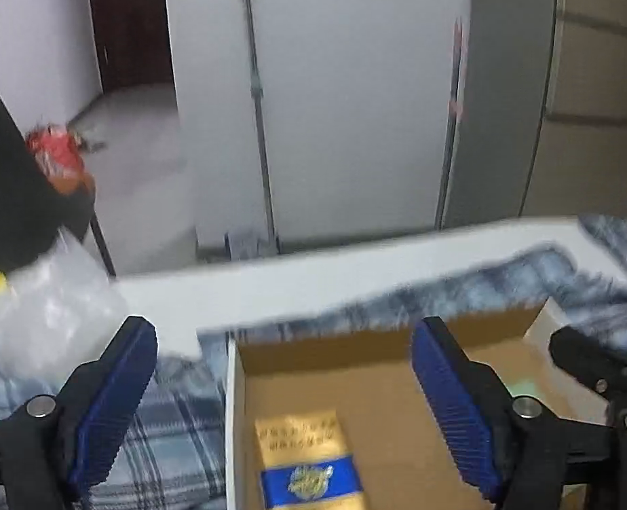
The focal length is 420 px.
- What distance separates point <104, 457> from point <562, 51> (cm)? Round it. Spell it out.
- one hundred six centimetres
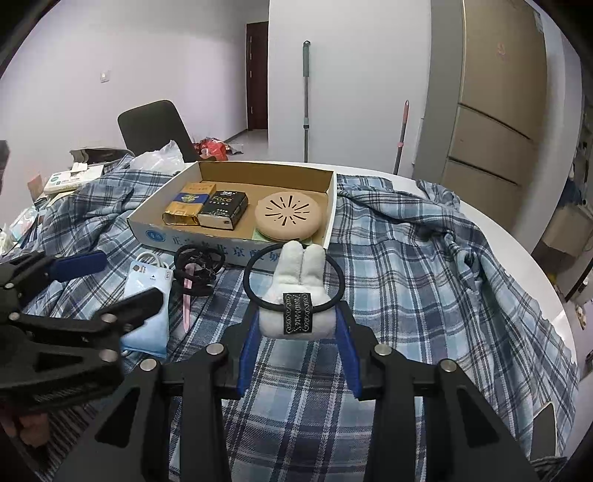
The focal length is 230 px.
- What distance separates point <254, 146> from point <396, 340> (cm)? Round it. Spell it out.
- three hundred thirty centimetres
